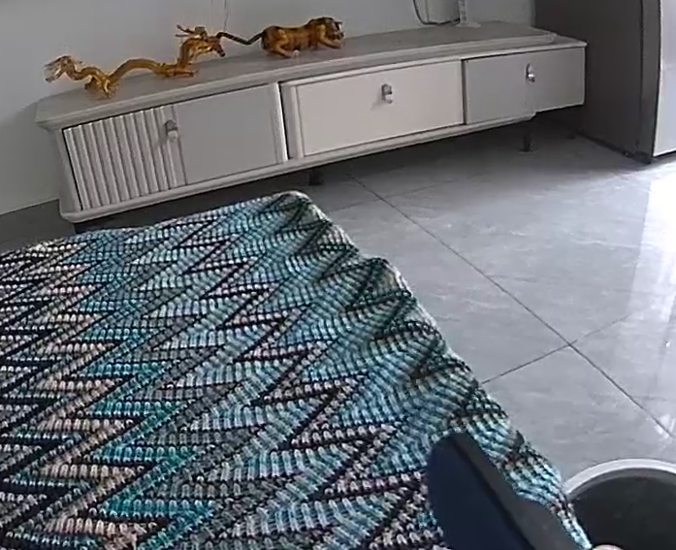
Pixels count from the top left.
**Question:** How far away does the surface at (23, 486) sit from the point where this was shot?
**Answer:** Approx. 0.9 feet.

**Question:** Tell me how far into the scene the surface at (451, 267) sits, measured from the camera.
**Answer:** Approx. 4.6 feet.

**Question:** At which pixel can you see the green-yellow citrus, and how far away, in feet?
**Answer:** No green-yellow citrus in view.

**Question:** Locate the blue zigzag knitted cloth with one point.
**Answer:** (164, 448)

